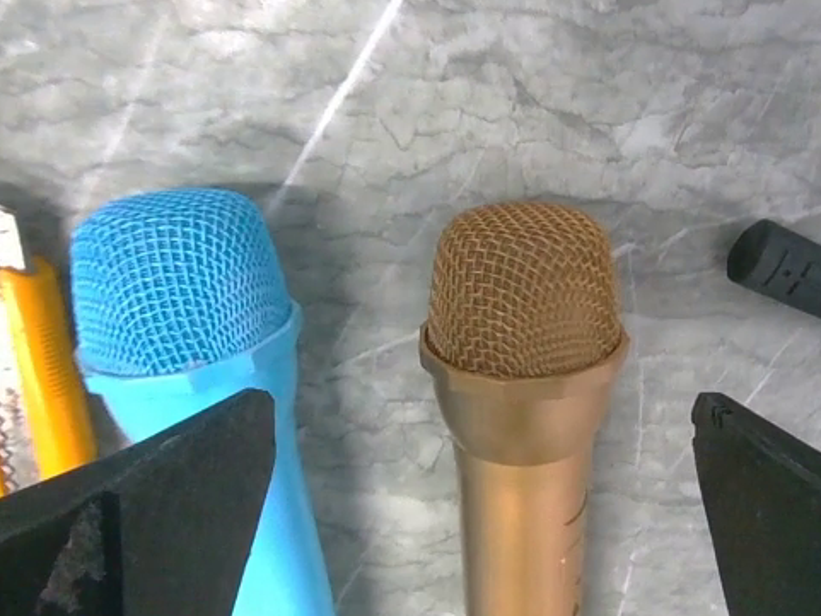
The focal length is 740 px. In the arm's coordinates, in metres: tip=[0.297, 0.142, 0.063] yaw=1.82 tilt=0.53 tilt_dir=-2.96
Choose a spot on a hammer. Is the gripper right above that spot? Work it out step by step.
Hammer: pixel (784, 267)
Where the gripper would land: (480, 378)
Gap right in the picture ~ 0.078 m
Gap up in the picture ~ 0.014 m
Picture right, in the arm's axes = (cos(yaw), sin(yaw)) = (cos(1.82), sin(1.82)) = (-0.247, 0.969)
Picture up, in the arm's axes = (-sin(yaw), cos(yaw)) = (-0.969, -0.247)
Move = gap right * picture right + gap up * picture up = 0.078 * (-0.247, 0.969) + 0.014 * (-0.969, -0.247) = (-0.033, 0.072) m
New position = tip + move = (0.297, 0.142) + (-0.033, 0.072) = (0.264, 0.214) m
Distance to move = sqrt((-0.033)**2 + 0.072**2) = 0.079 m
Lined up (within 0.02 m)? 0.079 >= 0.02, so no
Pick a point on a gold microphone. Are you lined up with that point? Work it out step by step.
Gold microphone: pixel (523, 335)
Where the gripper would land: (480, 378)
Gap right in the picture ~ 0.009 m
Gap up in the picture ~ 0.010 m
Picture right, in the arm's axes = (cos(yaw), sin(yaw)) = (cos(1.82), sin(1.82)) = (-0.247, 0.969)
Picture up, in the arm's axes = (-sin(yaw), cos(yaw)) = (-0.969, -0.247)
Move = gap right * picture right + gap up * picture up = 0.009 * (-0.247, 0.969) + 0.010 * (-0.969, -0.247) = (-0.012, 0.006) m
New position = tip + move = (0.297, 0.142) + (-0.012, 0.006) = (0.285, 0.148) m
Distance to move = sqrt((-0.012)**2 + 0.006**2) = 0.013 m
Lined up (within 0.02 m)? 0.013 < 0.02, so yes
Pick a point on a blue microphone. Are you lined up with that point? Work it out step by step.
Blue microphone: pixel (185, 313)
Where the gripper would land: (480, 378)
Gap right in the picture ~ -0.062 m
Gap up in the picture ~ 0.016 m
Picture right, in the arm's axes = (cos(yaw), sin(yaw)) = (cos(1.82), sin(1.82)) = (-0.247, 0.969)
Picture up, in the arm's axes = (-sin(yaw), cos(yaw)) = (-0.969, -0.247)
Move = gap right * picture right + gap up * picture up = -0.062 * (-0.247, 0.969) + 0.016 * (-0.969, -0.247) = (0.000, -0.064) m
New position = tip + move = (0.297, 0.142) + (0.000, -0.064) = (0.297, 0.078) m
Distance to move = sqrt(0.000**2 + (-0.064)**2) = 0.064 m
Lined up (within 0.02 m)? 0.064 >= 0.02, so no
